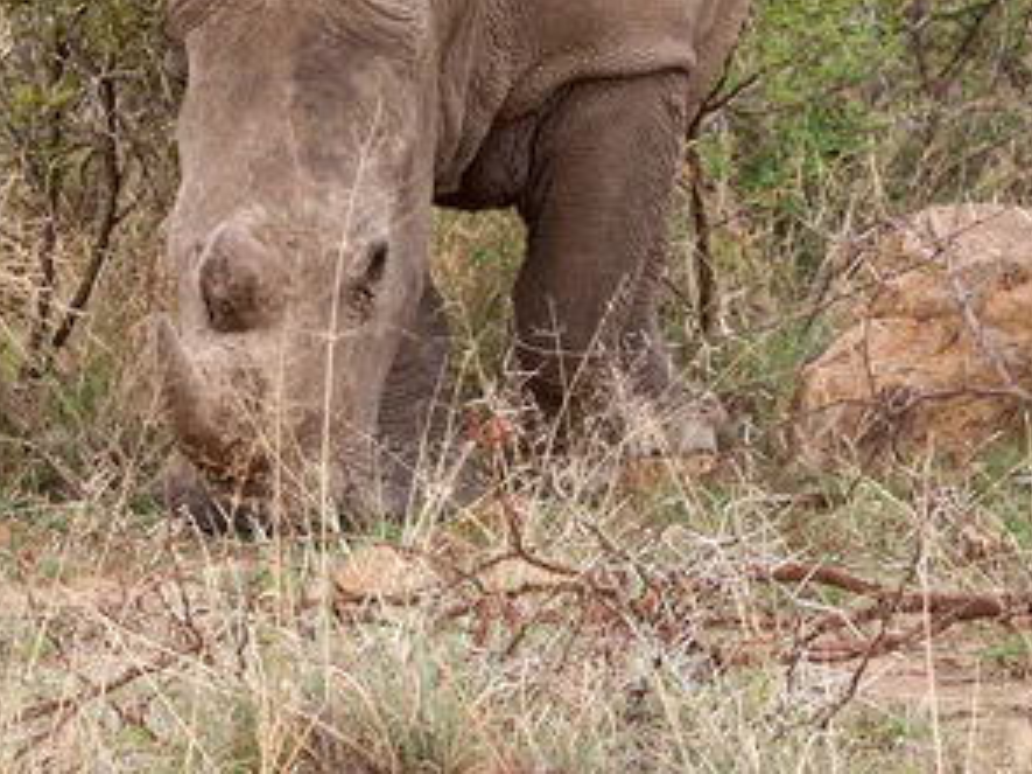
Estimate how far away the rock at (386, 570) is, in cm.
1067.2
